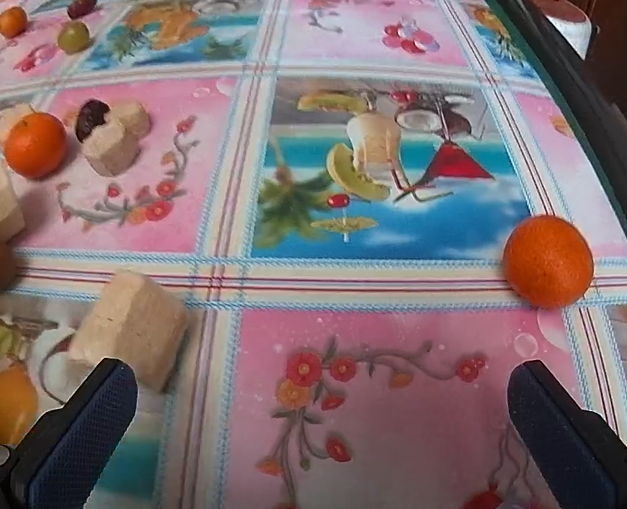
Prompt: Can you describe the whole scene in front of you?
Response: I'm looking down at a table covered with a colourful cloth printed with flowers, tropical drinks and beach scenes in a checked layout. Small round orange fruits, pale wooden-looking blocks and a few small dark or greenish round items are scattered on it, mostly towards the left. My two dark gripper fingers show at the bottom of the view, with nothing held between them.

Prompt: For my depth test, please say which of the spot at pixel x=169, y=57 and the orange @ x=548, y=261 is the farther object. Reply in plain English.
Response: The spot at pixel x=169, y=57 is further away.

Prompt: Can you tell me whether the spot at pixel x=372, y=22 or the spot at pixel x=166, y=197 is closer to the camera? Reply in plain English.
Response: The spot at pixel x=166, y=197 is nearer.

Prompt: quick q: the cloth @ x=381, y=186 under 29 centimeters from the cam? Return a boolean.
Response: True

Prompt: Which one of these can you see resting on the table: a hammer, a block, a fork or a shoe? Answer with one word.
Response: Block

